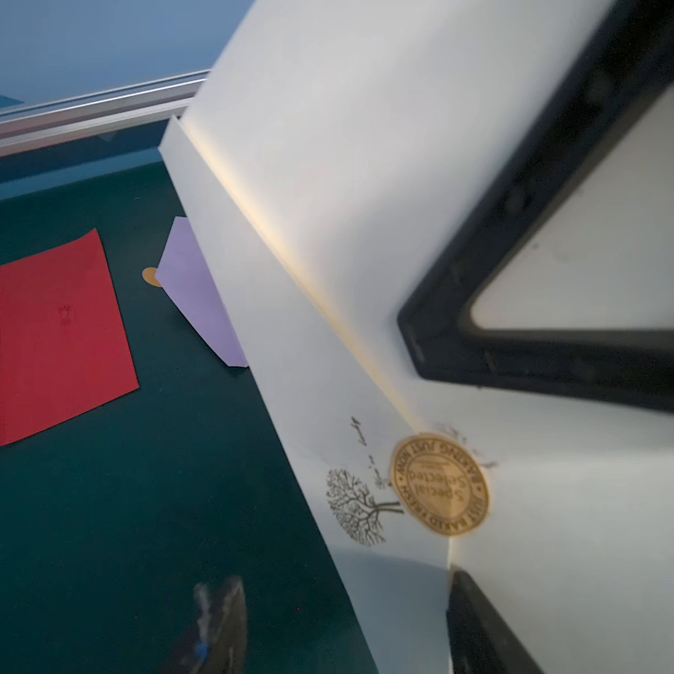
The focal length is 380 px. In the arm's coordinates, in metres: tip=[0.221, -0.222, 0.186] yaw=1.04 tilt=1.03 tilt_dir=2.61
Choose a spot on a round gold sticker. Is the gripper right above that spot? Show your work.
Round gold sticker: pixel (440, 483)
Spot straight below the gripper: (347, 589)
Error right in the picture: about 0.021 m
Error up in the picture: about 0.017 m
Picture right, in the arm's axes = (cos(yaw), sin(yaw)) = (cos(1.04), sin(1.04)) = (0.506, 0.862)
Picture up, in the arm's axes = (-sin(yaw), cos(yaw)) = (-0.862, 0.506)
Move = error right * picture right + error up * picture up = 0.021 * (0.506, 0.862) + 0.017 * (-0.862, 0.506) = (-0.004, 0.027) m
Target = tip + move = (0.221, -0.222) + (-0.004, 0.027) = (0.217, -0.195) m
Distance to move = sqrt((-0.004)^2 + 0.027^2) = 0.027 m
Lined up (within 0.02 m)? 0.027 >= 0.02, so no
